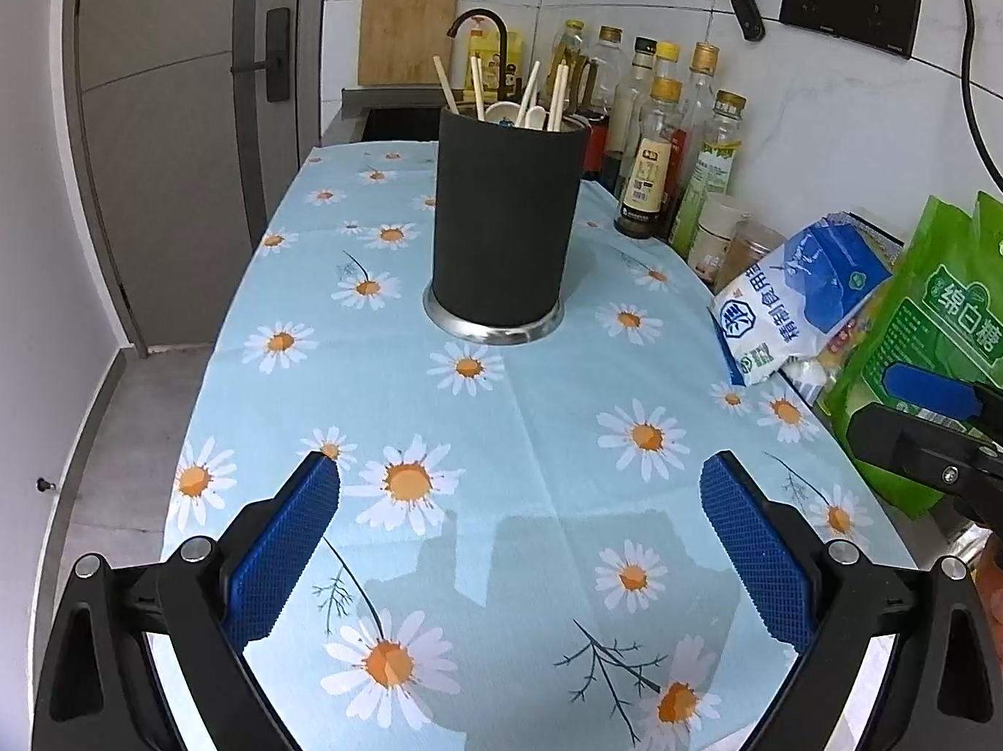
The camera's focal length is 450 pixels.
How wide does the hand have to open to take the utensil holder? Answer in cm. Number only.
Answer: 9.9
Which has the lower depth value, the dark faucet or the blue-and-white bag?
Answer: blue-and-white bag
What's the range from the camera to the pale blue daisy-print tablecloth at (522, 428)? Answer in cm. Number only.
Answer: 28.3
